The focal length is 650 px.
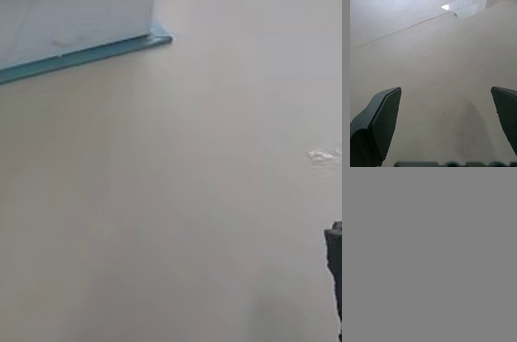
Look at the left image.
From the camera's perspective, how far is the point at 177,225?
0.166m

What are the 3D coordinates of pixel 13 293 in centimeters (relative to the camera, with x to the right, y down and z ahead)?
(-3.5, 2.8, 14.3)

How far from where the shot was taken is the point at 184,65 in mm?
228

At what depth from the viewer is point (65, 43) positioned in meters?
0.210

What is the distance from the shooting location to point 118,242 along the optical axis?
0.159m

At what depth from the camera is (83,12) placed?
8.08 inches

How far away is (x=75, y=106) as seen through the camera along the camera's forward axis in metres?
0.204

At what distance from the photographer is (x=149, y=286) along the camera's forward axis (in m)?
0.149

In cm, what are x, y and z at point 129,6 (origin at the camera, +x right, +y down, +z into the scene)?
(-1.4, -5.4, 21.5)

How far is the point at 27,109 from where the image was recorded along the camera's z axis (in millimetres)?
201

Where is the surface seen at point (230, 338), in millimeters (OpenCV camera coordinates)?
(12, 35, 139)

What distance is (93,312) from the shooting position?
0.142m
